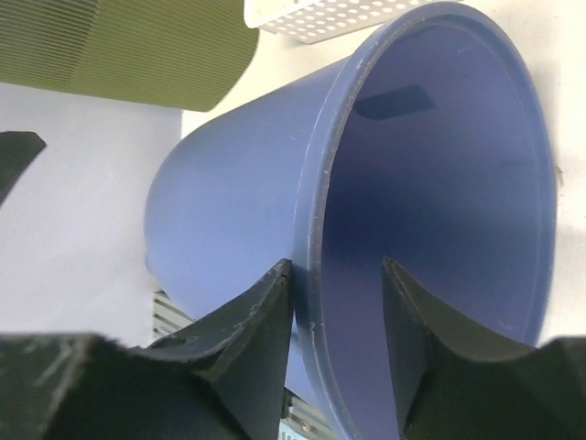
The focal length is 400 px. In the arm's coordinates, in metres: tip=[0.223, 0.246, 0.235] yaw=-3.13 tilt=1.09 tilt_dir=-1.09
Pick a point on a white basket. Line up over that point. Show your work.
White basket: pixel (313, 20)
Where the gripper would land: (502, 246)
Gap right in the image ~ -0.192 m
Gap up in the image ~ 0.230 m
Image right, in the arm's axes = (cos(yaw), sin(yaw)) = (cos(-3.13), sin(-3.13)) = (-1.000, -0.012)
Image up, in the arm's axes = (-sin(yaw), cos(yaw)) = (0.012, -1.000)
Move = gap right * image right + gap up * image up = -0.192 * (-1.000, -0.012) + 0.230 * (0.012, -1.000) = (0.195, -0.228) m
Goal = tip + move = (0.223, 0.246) + (0.195, -0.228) = (0.418, 0.018) m
Distance to move = sqrt(0.195**2 + (-0.228)**2) = 0.300 m
Lined up already (within 0.02 m)? 0.300 >= 0.02, so no
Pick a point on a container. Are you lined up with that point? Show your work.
Container: pixel (383, 160)
Where the gripper would land: (502, 246)
Gap right in the image ~ -0.072 m
Gap up in the image ~ 0.064 m
Image right, in the arm's axes = (cos(yaw), sin(yaw)) = (cos(-3.13), sin(-3.13)) = (-1.000, -0.012)
Image up, in the arm's axes = (-sin(yaw), cos(yaw)) = (0.012, -1.000)
Move = gap right * image right + gap up * image up = -0.072 * (-1.000, -0.012) + 0.064 * (0.012, -1.000) = (0.073, -0.063) m
Goal = tip + move = (0.223, 0.246) + (0.073, -0.063) = (0.296, 0.183) m
Distance to move = sqrt(0.073**2 + (-0.063)**2) = 0.096 m
Lined up (within 0.02 m)? 0.096 >= 0.02, so no
